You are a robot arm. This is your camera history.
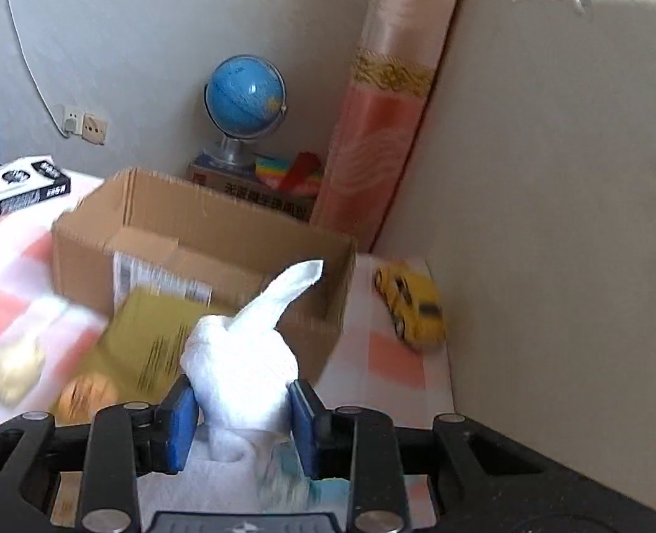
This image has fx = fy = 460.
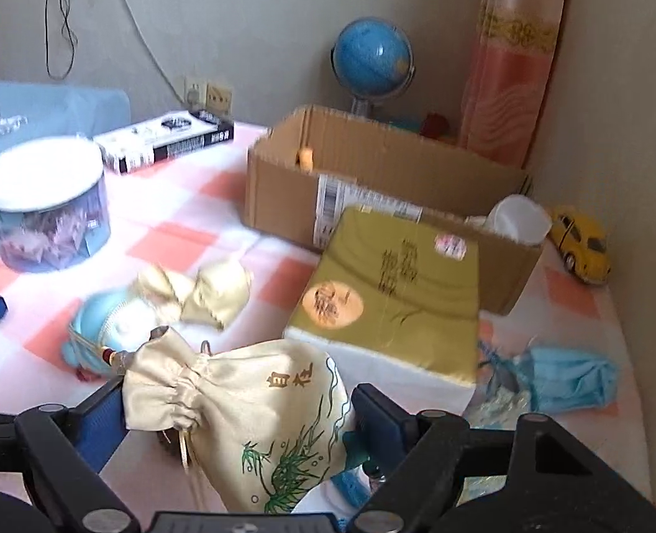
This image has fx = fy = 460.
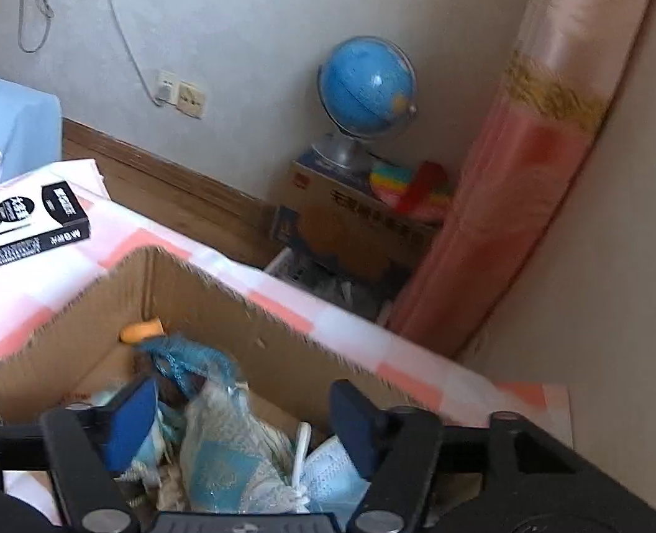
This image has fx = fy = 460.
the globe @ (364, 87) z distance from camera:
33.5 inches.
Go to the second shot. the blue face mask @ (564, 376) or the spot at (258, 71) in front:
The blue face mask @ (564, 376).
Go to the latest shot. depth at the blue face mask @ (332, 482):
7.4 inches.
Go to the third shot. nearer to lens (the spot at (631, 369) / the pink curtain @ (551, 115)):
The spot at (631, 369).
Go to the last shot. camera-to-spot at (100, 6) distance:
43.4 inches.
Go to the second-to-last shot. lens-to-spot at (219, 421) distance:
4.6 inches.
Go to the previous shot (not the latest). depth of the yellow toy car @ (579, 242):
16.1 inches.
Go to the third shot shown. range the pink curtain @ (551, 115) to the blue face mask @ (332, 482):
22.8 inches.
